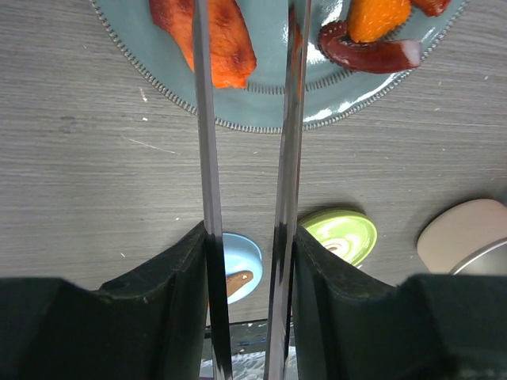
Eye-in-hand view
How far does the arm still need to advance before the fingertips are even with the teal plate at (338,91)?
About 4.1 in, forward only.
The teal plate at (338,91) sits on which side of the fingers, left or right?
right
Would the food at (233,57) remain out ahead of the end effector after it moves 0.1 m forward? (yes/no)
No
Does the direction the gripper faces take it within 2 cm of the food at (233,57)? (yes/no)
No
